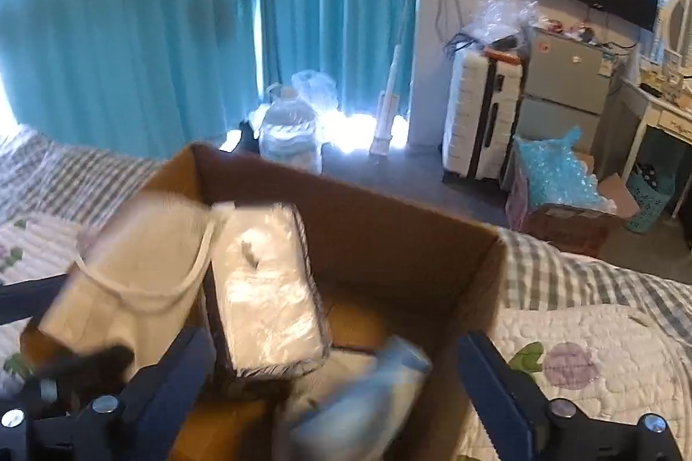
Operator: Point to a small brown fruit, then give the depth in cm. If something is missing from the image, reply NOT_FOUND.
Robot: NOT_FOUND
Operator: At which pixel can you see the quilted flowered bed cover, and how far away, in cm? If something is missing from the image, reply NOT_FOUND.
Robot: (600, 366), 20 cm
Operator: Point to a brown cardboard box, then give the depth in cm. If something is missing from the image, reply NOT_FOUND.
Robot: (460, 283), 22 cm
